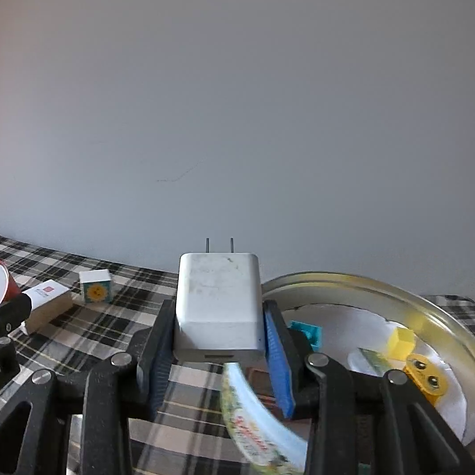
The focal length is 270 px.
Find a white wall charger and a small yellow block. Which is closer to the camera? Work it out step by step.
White wall charger: at (217, 307), depth ≈ 10.5 cm
Small yellow block: at (403, 342), depth ≈ 22.7 cm
Comparison: 10.5 < 22.7
Answer: white wall charger
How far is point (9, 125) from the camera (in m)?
0.37
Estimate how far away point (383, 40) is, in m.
0.26
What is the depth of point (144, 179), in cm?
37.4
